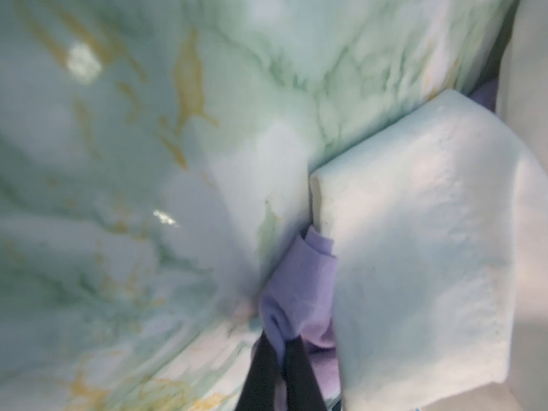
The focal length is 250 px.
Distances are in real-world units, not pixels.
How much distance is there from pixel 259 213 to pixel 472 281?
2.94 inches

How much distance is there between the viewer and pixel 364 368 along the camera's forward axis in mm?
86

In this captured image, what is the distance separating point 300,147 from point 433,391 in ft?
0.30

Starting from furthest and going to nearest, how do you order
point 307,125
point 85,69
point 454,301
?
1. point 454,301
2. point 307,125
3. point 85,69

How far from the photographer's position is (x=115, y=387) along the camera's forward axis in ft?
0.25

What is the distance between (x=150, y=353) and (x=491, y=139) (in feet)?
0.42

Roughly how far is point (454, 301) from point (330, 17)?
0.09 m

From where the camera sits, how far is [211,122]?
0.05 m

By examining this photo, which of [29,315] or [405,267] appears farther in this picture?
[405,267]

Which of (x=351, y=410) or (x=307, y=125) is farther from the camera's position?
(x=351, y=410)

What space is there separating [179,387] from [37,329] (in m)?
0.07

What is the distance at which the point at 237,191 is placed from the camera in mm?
63

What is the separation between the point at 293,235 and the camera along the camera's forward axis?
0.300ft

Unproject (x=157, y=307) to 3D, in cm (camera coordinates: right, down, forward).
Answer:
(-3.1, 2.5, 6.9)

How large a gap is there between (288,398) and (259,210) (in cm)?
4.7

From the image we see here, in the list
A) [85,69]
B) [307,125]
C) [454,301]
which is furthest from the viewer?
[454,301]

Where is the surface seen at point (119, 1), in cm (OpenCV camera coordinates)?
(-2.0, -2.5, 3.2)

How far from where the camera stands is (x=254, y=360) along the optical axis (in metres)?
0.08

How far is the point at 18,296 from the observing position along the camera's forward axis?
1.79 inches

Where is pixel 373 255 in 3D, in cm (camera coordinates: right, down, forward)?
(3.5, 1.6, 8.9)

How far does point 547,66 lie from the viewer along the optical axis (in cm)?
8.5

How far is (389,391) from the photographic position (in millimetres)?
86

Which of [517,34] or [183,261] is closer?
[183,261]
